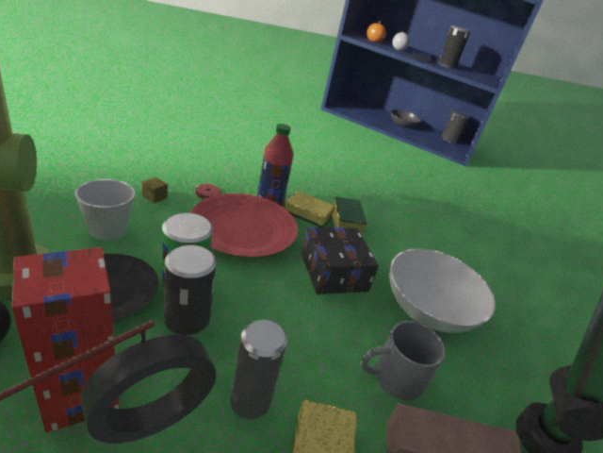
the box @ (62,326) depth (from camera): 40.7 cm
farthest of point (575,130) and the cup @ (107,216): Point (575,130)
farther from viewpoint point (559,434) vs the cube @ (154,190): The cube @ (154,190)
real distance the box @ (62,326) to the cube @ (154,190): 48.4 cm
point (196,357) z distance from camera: 35.3 cm
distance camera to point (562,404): 51.0 cm
